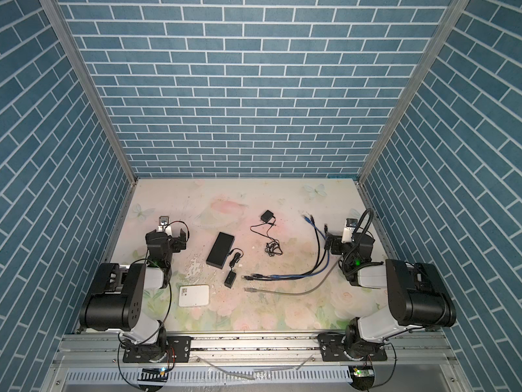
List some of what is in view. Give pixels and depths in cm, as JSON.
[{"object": "white flat box", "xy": [189, 295], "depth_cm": 84.4}]
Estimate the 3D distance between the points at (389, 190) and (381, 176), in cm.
9.5
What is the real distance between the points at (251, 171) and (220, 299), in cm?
65.5
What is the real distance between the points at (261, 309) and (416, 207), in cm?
68.5
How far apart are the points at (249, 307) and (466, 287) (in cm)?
65.6
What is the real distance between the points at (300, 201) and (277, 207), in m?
0.121
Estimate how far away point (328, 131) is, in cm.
106.1
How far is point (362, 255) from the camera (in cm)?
73.9
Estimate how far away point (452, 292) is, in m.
0.748
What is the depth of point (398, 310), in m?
0.469
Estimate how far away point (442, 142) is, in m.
0.786
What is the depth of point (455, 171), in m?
0.739
